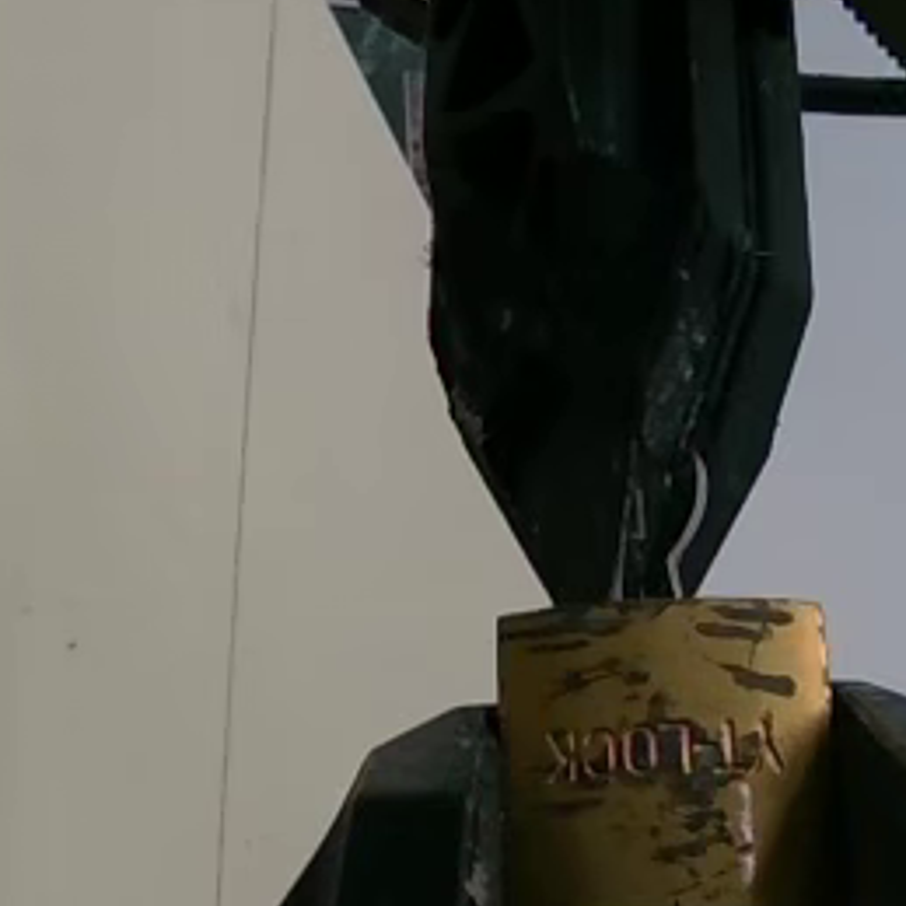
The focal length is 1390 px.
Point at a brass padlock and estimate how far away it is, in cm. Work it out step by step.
Position in the image: (659, 722)
Edges: (509, 776), (824, 762)
Size in the image = √((824 - 509)² + (776 - 762)²) = 315 px
Actual size ≈ 2.1 cm
Depth = focal length × actual size / size in the image = 1390 × 2.1 / 315 = 9.3 cm
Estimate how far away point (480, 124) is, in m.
0.106
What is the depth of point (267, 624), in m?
0.411
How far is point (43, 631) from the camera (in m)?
0.309
